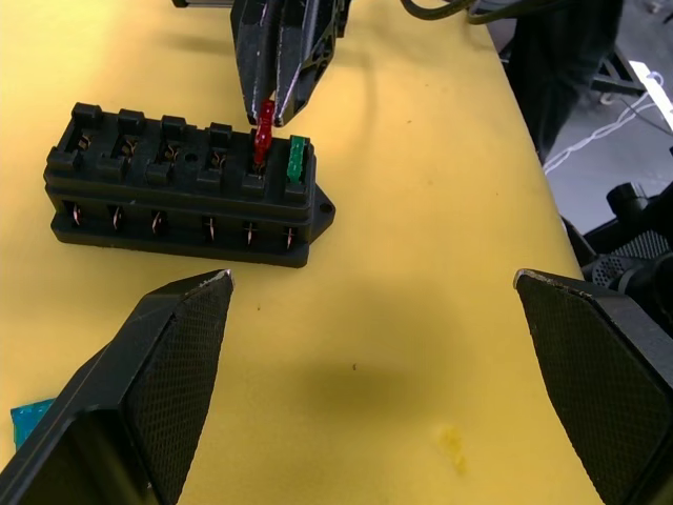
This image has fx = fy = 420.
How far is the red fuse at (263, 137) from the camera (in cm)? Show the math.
True size ≈ 2.3 cm
Edges: (261, 166), (266, 99)
Size in pixels = √((266 − 261)² + (166 − 99)²) = 67 px
Depth = focal length × true size ÷ size in pixels = 420 × 2.3 ÷ 67 = 14.4 cm
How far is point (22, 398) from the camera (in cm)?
12.5
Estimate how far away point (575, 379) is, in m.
0.08
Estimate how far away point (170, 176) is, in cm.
14.5
